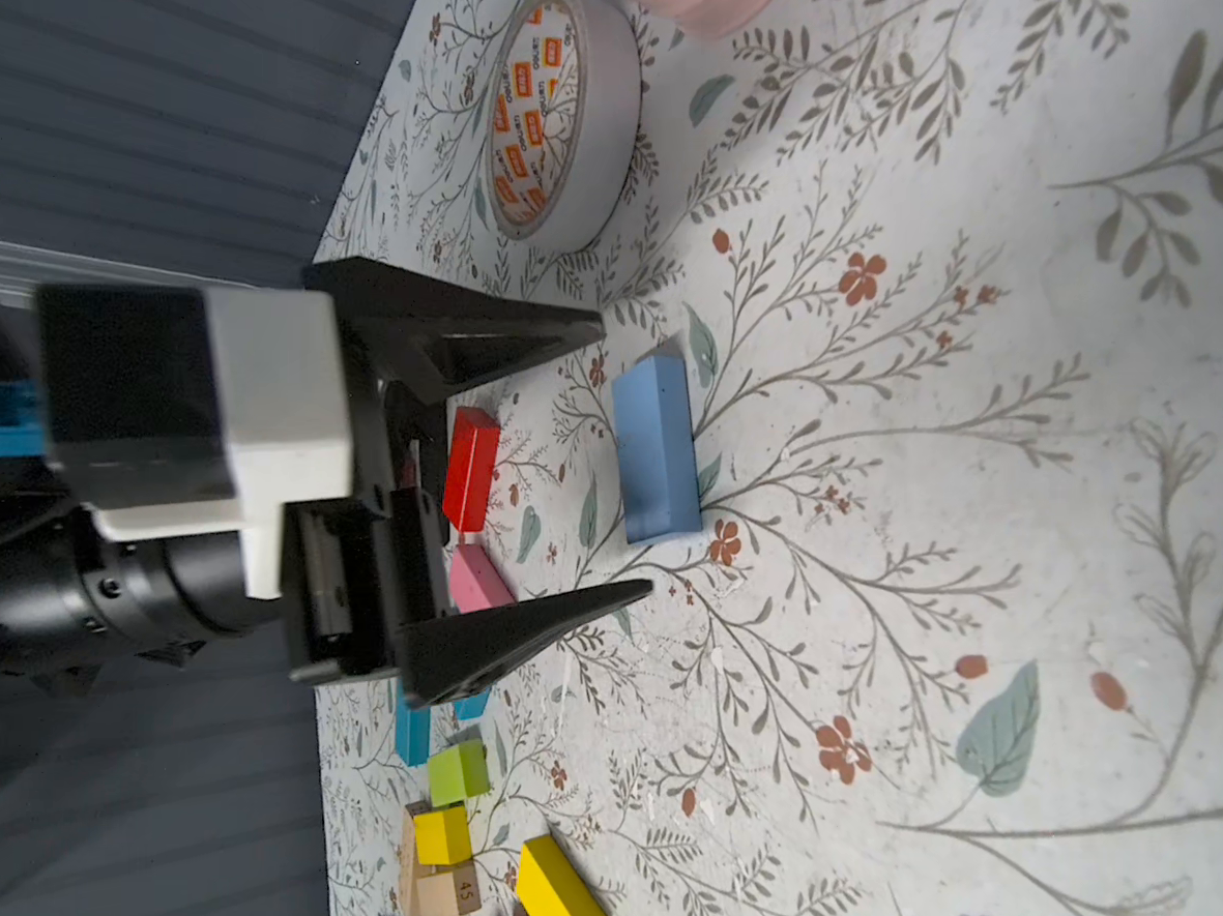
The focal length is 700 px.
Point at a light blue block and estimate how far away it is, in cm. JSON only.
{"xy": [651, 394], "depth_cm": 24.9}
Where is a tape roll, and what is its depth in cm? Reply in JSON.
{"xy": [527, 174], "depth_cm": 33.3}
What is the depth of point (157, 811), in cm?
72.1
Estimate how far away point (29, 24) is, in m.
0.482
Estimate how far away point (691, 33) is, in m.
0.241
